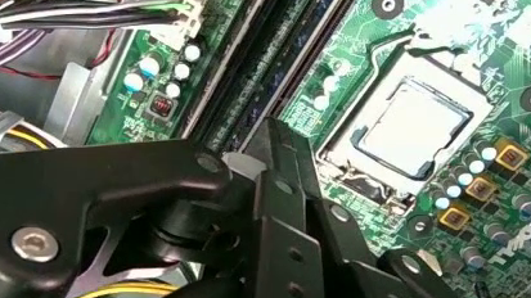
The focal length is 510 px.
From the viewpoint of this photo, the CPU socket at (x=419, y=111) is 8.2 inches away.
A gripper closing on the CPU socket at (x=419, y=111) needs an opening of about 2.2 inches.
